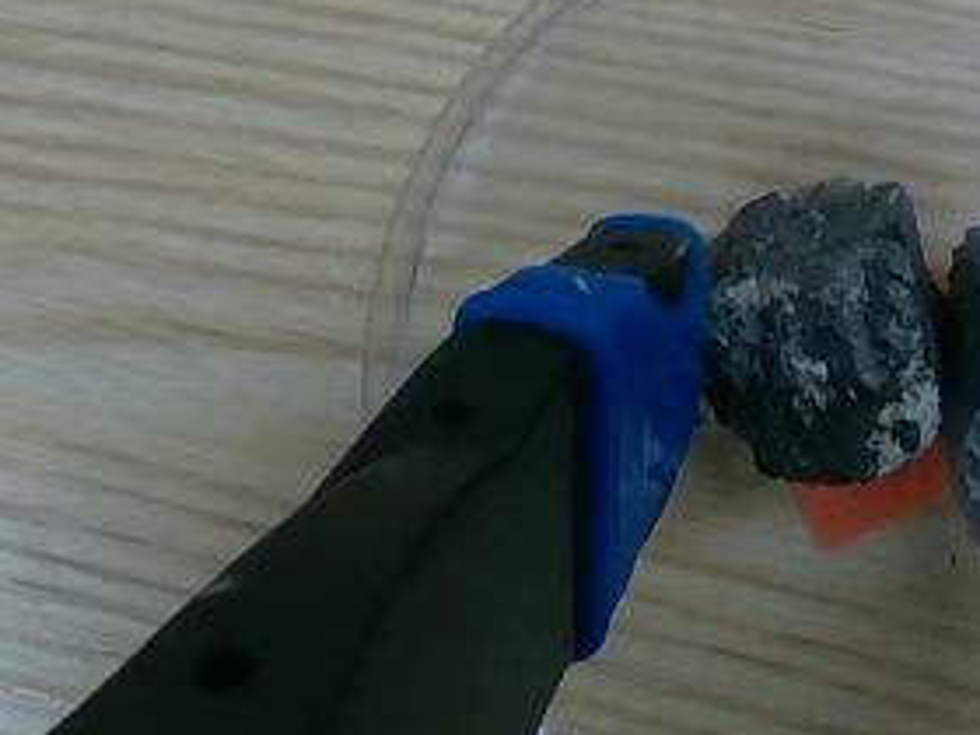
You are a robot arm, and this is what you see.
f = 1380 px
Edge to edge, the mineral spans 2.2 cm.
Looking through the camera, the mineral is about 12.9 cm away.
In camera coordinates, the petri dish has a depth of 13.2 cm.
